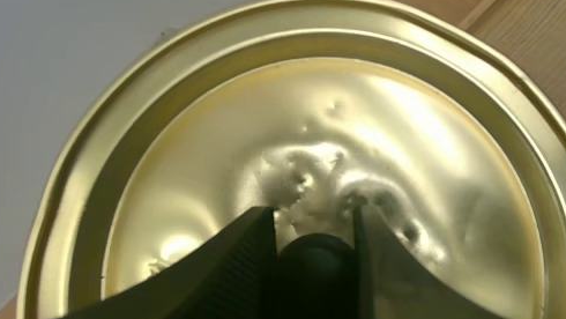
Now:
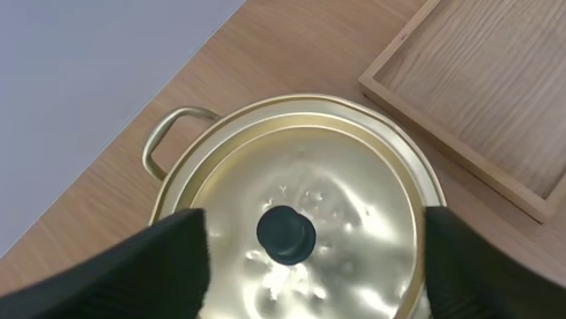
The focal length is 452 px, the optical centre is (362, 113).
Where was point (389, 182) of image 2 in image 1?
hidden
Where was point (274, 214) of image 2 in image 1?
hidden
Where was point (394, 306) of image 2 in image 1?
[445, 252]
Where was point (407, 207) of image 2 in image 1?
hidden
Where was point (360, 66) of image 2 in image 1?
hidden
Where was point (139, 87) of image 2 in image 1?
hidden
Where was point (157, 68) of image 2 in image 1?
hidden
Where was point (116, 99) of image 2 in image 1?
hidden
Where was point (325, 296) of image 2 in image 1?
hidden
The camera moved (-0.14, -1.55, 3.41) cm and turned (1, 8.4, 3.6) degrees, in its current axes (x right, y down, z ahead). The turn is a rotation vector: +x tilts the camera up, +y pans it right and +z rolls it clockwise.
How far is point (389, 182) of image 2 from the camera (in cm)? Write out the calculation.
Match in image 1: hidden, so can't triangulate
Depth ≈ 25.2 cm
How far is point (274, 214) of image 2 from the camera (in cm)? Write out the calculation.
Match in image 1: hidden, so can't triangulate
Depth ≈ 22.3 cm
